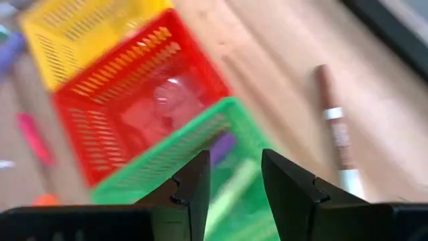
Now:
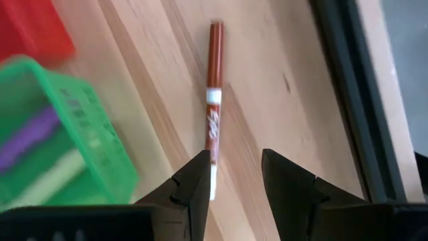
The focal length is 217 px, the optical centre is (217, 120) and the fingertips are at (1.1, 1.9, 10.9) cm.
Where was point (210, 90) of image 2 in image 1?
[329, 109]
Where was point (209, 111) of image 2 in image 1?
[330, 126]
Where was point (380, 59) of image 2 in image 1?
out of view
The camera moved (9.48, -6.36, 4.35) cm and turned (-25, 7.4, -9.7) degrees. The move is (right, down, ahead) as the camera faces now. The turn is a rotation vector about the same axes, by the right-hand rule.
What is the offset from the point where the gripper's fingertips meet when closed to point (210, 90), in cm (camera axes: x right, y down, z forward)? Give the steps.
Match in image 1: (329, 109)
Lens distortion: small
Without the rotation = (329, 109) rotated by (25, -7.4, 9.7) degrees = (313, 28)
Shift in x = 313 − 210 = 103 px
Pixels from centre = 313 − 217 = 96 px
Depth = (focal length × move right − pixels from centre × move ahead) ÷ shift = (217 × 9.48 − 96 × 4.35) ÷ 103 = (2057.16 − 417.6) ÷ 103 = 1639.56 ÷ 103 = 15.9 cm
Right of the camera = (x − centre x) × depth ÷ focal length = (210 − 217) × 15.9 ÷ 217 = -0.5 cm
Down from the camera = (y − centre y) × depth ÷ focal length = (90 − 120) × 15.9 ÷ 217 = -2.2 cm
From the fingertips = (right, down, depth) − fingertips = (-0.5, -2.2, 15.9) − (1.1, 1.9, 10.9) = (-1.6, -4.1, 5.0) cm
Between the fingers? no
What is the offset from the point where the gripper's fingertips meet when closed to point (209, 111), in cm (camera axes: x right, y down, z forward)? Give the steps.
Match in image 1: (330, 126)
Lens distortion: small
Without the rotation = (330, 126) rotated by (25, -7.4, 9.7) degrees = (308, 47)
Shift in x = 308 − 209 = 99 px
Pixels from centre = 308 − 217 = 91 px
Depth = (focal length × move right − pixels from centre × move ahead) ÷ shift = (217 × 9.48 − 91 × 4.35) ÷ 99 = (2057.16 − 395.85) ÷ 99 = 1661.31 ÷ 99 = 16.8 cm
Right of the camera = (x − centre x) × depth ÷ focal length = (209 − 217) × 16.8 ÷ 217 = -0.6 cm
Down from the camera = (y − centre y) × depth ÷ focal length = (111 − 120) × 16.8 ÷ 217 = -0.7 cm
From the fingertips = (right, down, depth) − fingertips = (-0.6, -0.7, 16.8) − (1.1, 1.9, 10.9) = (-1.7, -2.6, 5.9) cm
Between the fingers? no
